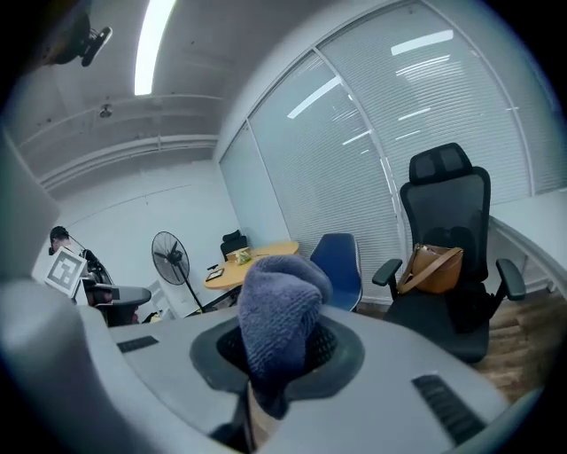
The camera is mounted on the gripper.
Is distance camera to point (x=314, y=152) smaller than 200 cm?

yes

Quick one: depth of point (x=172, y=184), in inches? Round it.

roughly 70 in

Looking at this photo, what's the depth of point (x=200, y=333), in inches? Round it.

roughly 2 in

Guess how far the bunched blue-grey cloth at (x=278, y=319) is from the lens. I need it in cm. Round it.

roughly 6 cm

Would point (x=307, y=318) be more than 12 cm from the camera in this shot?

no

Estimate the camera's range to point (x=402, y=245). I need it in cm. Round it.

roughly 77 cm

